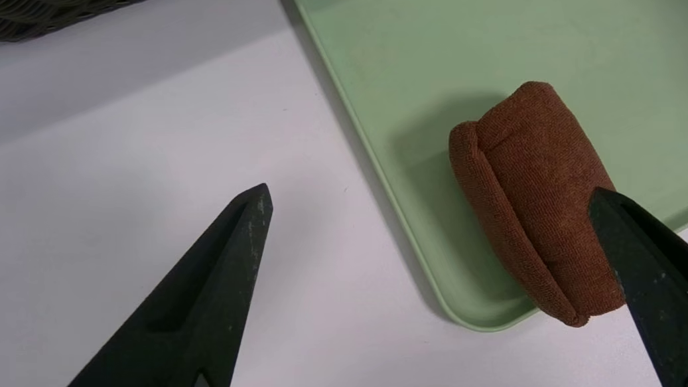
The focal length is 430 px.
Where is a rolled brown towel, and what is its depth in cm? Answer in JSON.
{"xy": [537, 199], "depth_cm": 21.6}
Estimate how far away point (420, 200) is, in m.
0.270
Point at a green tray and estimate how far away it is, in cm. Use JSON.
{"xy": [504, 39], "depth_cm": 28.6}
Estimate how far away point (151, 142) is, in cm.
25.2
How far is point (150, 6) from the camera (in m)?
0.258
